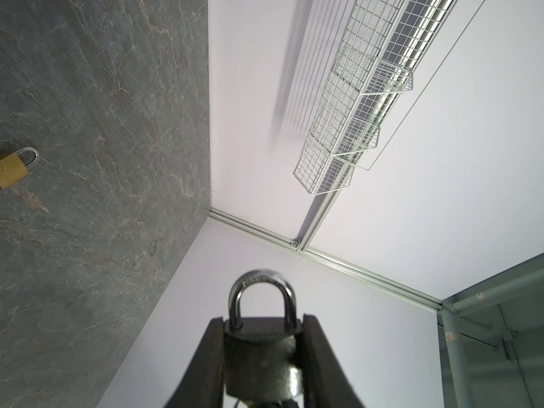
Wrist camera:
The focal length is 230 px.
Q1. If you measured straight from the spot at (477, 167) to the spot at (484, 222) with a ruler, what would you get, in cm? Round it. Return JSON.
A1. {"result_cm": 18}

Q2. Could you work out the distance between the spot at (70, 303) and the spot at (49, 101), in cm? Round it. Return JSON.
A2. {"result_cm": 27}

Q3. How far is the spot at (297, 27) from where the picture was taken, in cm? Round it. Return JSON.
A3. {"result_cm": 45}

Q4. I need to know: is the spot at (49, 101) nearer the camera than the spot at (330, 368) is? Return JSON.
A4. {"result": false}

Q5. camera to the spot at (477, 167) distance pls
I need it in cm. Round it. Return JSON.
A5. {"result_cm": 52}

